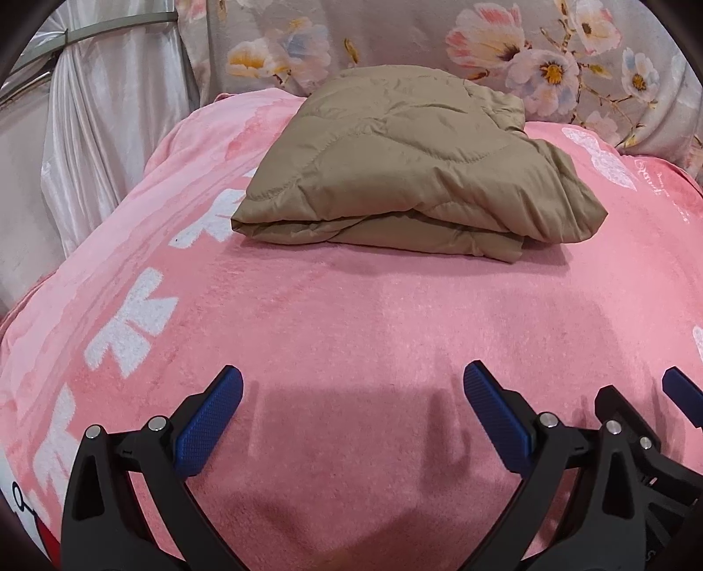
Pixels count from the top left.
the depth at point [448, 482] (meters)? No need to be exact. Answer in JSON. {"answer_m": 0.09}
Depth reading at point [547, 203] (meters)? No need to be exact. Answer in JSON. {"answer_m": 0.14}
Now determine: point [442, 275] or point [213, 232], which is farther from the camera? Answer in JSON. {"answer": "point [213, 232]"}
